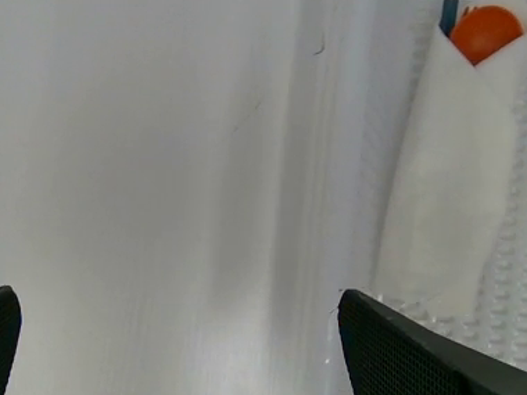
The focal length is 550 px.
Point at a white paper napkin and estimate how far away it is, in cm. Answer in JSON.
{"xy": [447, 209], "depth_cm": 33.8}
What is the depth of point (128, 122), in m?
0.401
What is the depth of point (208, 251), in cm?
38.5
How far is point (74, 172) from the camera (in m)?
0.407
